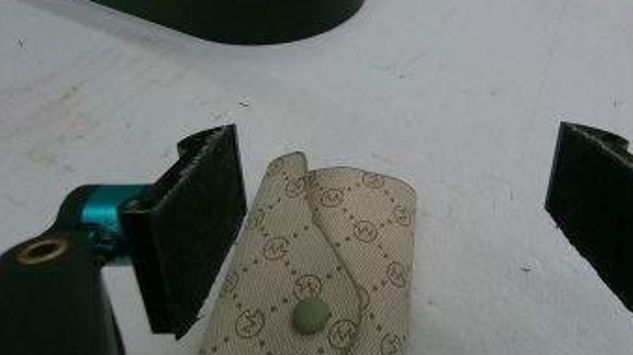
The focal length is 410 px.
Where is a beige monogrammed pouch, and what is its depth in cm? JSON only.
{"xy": [307, 333], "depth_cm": 11.1}
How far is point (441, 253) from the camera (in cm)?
16.1
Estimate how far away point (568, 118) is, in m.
0.22
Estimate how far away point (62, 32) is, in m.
0.26
